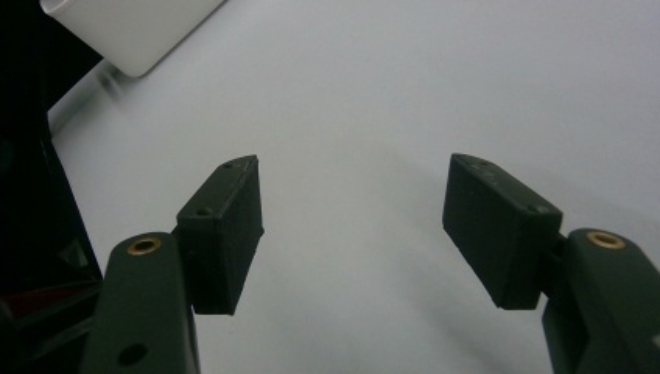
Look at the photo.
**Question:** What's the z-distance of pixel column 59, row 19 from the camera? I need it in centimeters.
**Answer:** It's roughly 31.9 cm from the lens.

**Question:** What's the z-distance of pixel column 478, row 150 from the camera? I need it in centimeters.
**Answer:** It's roughly 17.4 cm from the lens.

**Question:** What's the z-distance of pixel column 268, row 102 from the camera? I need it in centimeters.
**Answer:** It's roughly 27.1 cm from the lens.

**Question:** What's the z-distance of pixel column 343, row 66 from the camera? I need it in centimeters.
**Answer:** It's roughly 25.5 cm from the lens.

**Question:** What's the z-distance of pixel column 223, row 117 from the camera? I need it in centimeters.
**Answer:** It's roughly 28.6 cm from the lens.

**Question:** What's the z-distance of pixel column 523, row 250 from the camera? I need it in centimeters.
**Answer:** It's roughly 7.4 cm from the lens.

